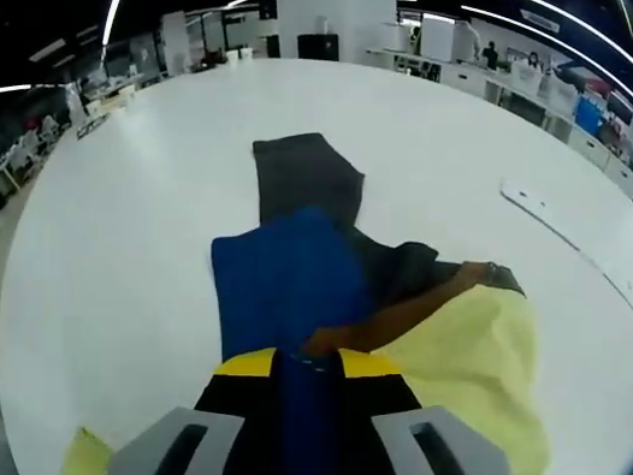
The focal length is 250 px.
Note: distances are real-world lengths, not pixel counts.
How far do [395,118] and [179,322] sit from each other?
1.330ft

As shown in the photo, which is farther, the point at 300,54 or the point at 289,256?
the point at 300,54

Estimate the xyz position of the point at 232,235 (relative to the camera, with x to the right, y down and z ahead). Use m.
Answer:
(-0.065, -0.002, 0.193)

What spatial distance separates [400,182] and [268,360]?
0.679ft

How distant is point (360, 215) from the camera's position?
0.674ft

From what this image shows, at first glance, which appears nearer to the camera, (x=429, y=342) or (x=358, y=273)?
(x=429, y=342)

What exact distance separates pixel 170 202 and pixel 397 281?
0.221 m

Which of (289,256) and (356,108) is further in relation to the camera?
(356,108)

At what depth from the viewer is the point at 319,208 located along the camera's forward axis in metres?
0.202

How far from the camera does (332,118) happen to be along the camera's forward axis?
366 mm

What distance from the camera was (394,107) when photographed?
1.371 feet

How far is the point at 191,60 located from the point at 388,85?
21.803 feet

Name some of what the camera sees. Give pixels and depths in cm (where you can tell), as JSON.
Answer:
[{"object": "blue cloth", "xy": [283, 281], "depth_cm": 15.3}, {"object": "thin white strip", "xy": [574, 236]}]

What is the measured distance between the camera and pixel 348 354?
10.0cm

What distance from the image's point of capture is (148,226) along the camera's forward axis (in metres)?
0.203

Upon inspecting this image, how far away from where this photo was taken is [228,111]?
42.3cm

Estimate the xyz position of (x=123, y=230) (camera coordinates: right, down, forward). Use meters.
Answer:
(-0.191, -0.008, 0.200)

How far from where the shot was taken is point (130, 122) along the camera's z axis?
19.59 inches
